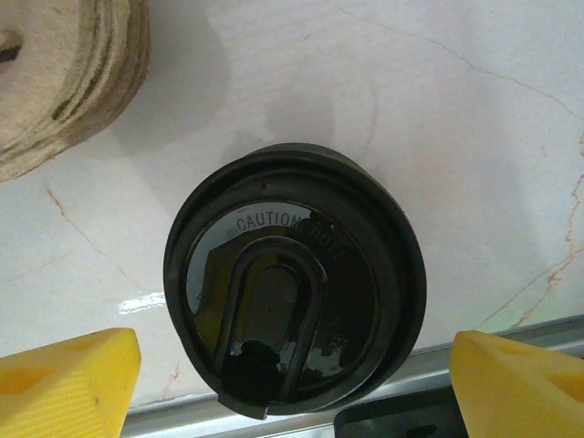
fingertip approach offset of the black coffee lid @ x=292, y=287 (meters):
0.018
